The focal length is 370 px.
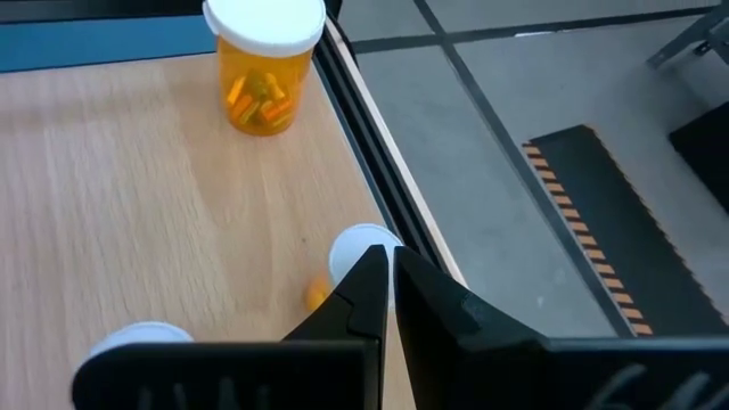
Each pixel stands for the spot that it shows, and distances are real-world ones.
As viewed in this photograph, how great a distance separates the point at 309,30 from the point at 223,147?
0.075 m

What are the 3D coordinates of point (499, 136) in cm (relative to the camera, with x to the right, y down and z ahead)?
(58.6, -29.3, 159.0)

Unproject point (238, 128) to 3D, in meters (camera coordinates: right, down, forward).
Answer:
(-0.063, -0.039, 0.189)

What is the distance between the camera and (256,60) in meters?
0.145

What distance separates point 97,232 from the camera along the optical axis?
0.499 ft

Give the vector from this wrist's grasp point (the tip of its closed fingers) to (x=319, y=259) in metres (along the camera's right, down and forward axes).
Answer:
(-0.031, 0.007, 0.064)

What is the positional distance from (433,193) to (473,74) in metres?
0.695

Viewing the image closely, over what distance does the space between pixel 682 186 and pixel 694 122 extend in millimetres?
312

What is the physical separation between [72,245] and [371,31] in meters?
1.698

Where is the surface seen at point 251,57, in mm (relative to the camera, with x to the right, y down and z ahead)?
(-43, -57, 143)

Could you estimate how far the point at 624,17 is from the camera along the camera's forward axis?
2.309 meters

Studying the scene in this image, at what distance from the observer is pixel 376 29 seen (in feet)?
5.444

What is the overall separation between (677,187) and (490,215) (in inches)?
43.52

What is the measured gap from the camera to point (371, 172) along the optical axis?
8.20 inches

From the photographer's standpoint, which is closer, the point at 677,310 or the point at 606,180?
the point at 677,310

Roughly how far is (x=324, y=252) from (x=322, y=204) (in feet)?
0.081

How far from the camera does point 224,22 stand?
0.434 ft

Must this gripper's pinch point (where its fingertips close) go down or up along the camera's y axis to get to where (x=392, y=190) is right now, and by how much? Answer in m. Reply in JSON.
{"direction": "up", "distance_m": 0.026}

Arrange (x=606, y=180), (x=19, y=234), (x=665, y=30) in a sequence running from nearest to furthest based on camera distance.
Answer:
1. (x=19, y=234)
2. (x=606, y=180)
3. (x=665, y=30)

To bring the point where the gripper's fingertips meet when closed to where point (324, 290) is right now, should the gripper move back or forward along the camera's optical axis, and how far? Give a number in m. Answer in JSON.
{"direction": "forward", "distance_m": 0.050}

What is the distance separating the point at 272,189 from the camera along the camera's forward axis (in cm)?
18.2

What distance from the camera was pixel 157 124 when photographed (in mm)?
179

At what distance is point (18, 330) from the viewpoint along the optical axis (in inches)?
5.21

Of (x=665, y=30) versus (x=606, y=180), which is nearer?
(x=606, y=180)

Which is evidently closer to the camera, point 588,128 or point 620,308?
point 620,308

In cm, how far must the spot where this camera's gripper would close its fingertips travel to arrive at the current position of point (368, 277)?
2.8

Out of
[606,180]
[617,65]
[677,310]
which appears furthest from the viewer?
[617,65]
